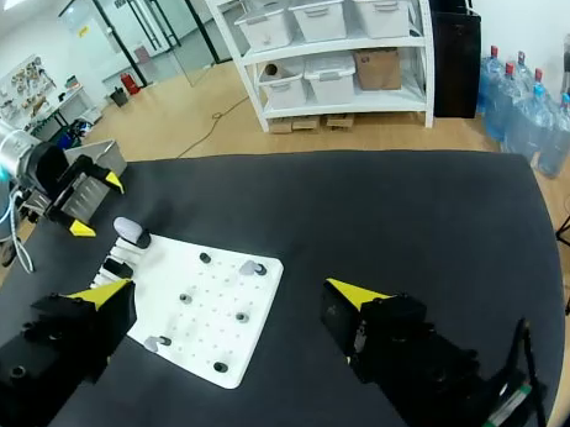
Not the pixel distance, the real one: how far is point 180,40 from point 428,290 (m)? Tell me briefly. Close to 3.95 meters.
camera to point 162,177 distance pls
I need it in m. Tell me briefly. That's 0.48 meters.
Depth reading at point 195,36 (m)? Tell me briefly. Depth: 2.87 meters.
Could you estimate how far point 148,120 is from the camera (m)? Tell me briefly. It's about 2.61 meters away.
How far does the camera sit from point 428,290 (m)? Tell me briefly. I'd estimate 0.24 meters.
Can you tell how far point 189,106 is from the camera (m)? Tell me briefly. Somewhere near 2.50 meters.
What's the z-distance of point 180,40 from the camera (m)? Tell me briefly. About 2.86 meters from the camera.
